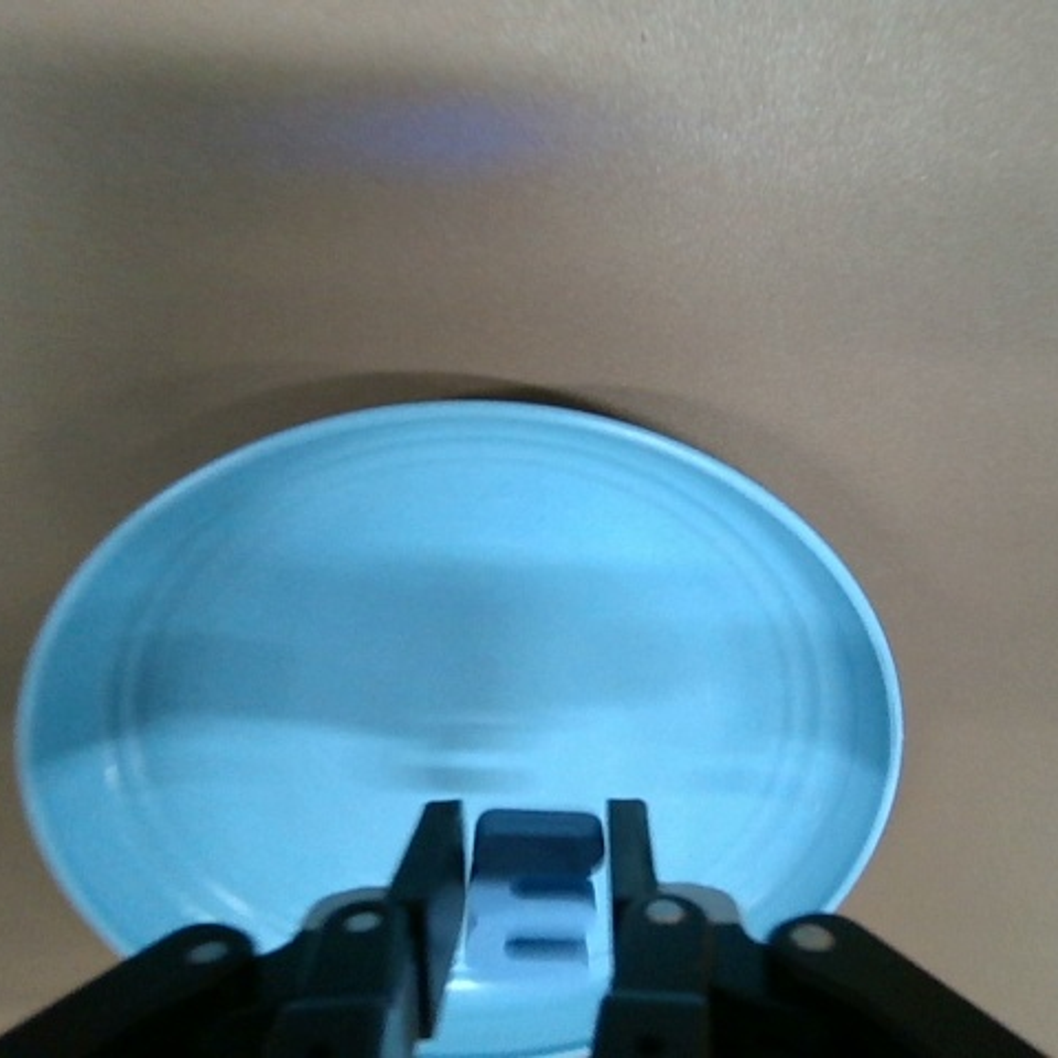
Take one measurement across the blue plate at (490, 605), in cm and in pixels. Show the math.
True span ≈ 17.8 cm
Opposite edges: (25, 684), (891, 659)
Span in pixels = √((891 − 25)² + (684 − 659)²) = 866 px
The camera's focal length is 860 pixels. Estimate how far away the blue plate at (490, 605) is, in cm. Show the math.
Depth = focal length × true span / span in pixels = 860 × 17.8 / 866 = 17.7 cm
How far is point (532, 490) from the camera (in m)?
0.18
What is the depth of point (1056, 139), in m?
0.17
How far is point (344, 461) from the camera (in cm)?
17.2
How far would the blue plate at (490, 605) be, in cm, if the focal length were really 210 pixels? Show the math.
Depth = focal length × true span / span in pixels = 210 × 17.8 / 866 = 4.3 cm
